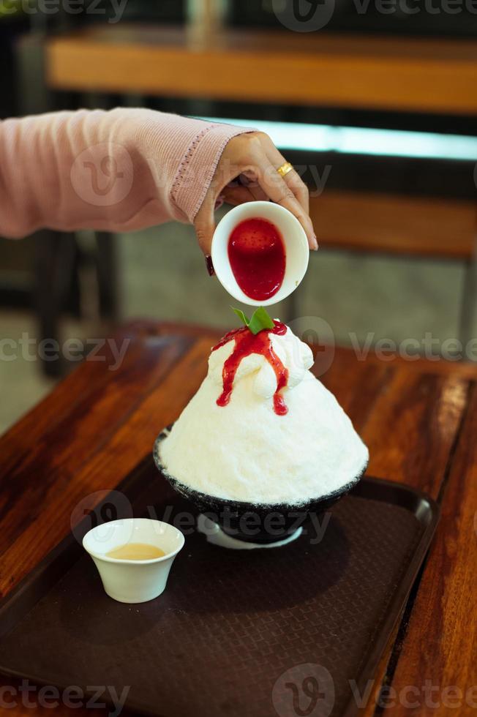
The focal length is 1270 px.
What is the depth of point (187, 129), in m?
0.998
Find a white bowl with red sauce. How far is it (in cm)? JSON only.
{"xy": [260, 253], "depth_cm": 92.4}
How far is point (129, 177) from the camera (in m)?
1.071
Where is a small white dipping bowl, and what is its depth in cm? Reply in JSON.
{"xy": [289, 241], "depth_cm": 91.8}
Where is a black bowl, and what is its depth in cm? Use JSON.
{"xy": [249, 512], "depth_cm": 87.8}
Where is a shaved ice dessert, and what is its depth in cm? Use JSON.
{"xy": [263, 426], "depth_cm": 89.0}
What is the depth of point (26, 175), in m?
1.124
